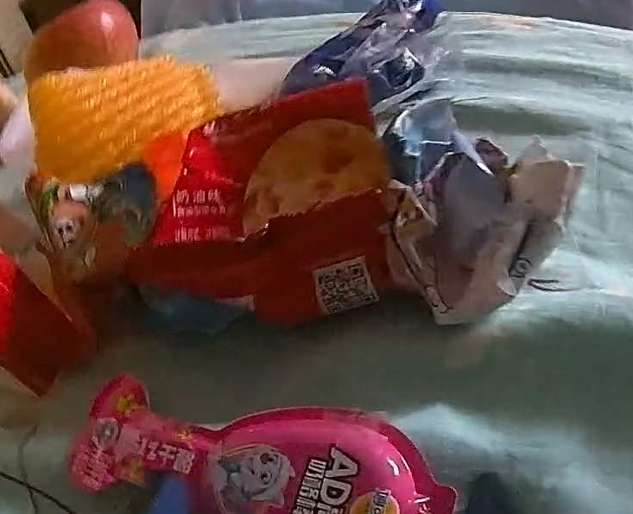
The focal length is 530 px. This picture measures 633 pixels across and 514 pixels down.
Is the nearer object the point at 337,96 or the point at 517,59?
the point at 337,96

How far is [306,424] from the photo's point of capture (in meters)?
0.115

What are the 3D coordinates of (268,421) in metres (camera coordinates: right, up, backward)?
(-0.011, -0.038, -0.120)

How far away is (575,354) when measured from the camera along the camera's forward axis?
12.8 centimetres

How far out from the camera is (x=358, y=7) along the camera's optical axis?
46.2 centimetres

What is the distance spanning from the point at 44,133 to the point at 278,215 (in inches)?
4.00

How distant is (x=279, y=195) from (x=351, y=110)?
0.033m

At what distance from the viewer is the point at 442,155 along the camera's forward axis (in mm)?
143

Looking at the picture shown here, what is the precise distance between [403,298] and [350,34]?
132mm

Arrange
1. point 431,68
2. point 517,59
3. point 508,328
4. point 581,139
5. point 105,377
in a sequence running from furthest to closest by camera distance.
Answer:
point 517,59 → point 431,68 → point 581,139 → point 105,377 → point 508,328

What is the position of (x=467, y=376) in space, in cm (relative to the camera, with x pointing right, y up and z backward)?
(4.0, -3.1, -13.4)

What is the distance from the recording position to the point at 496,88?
241mm

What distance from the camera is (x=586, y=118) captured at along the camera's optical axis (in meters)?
0.207

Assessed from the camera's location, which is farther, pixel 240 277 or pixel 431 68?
pixel 431 68

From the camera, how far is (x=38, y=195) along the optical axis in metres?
0.165

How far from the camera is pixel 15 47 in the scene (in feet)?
5.298

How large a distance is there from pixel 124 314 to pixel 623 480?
168mm

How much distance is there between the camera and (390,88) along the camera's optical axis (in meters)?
0.218

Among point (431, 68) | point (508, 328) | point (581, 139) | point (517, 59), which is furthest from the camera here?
point (517, 59)

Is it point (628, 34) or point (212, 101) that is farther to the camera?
point (628, 34)

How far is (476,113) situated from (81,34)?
0.266 m

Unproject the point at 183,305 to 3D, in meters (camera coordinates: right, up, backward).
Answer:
(-0.040, -0.014, -0.157)

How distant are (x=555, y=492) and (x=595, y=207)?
106mm
